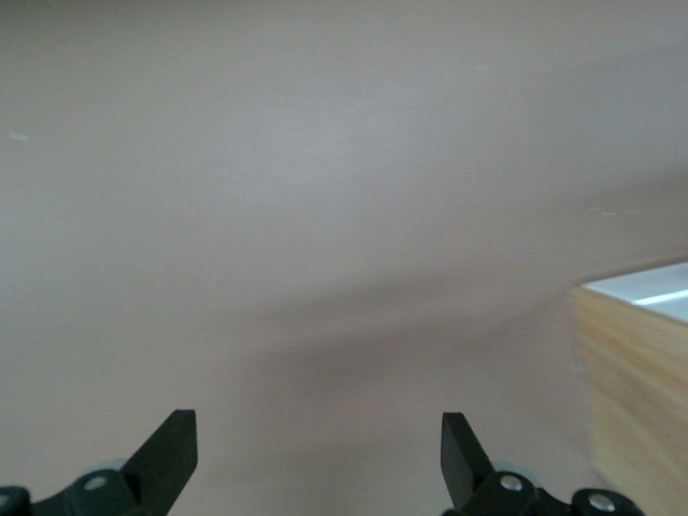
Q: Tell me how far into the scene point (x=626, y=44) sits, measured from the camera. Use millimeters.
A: Maybe 488 millimeters.
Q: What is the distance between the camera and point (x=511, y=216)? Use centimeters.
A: Roughly 51.9 centimeters.
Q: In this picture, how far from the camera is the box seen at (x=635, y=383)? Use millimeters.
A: Depth: 446 millimeters.
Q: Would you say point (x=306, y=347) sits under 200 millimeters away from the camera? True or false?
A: False.
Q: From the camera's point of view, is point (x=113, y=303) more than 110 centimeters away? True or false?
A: False.
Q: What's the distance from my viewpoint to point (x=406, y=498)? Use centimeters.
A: I'd say 57.4 centimeters.
